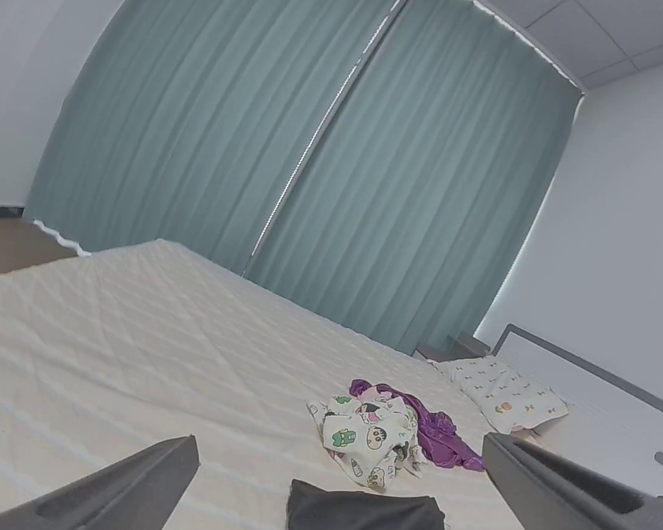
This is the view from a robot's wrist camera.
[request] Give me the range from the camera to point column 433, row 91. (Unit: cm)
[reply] 189.1 cm
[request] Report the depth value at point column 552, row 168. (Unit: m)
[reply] 2.032 m
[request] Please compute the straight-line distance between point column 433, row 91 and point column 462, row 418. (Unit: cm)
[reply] 194.9 cm
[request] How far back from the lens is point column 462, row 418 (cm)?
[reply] 106.2 cm
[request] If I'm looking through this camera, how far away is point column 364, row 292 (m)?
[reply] 2.004 m
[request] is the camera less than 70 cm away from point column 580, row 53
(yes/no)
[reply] no
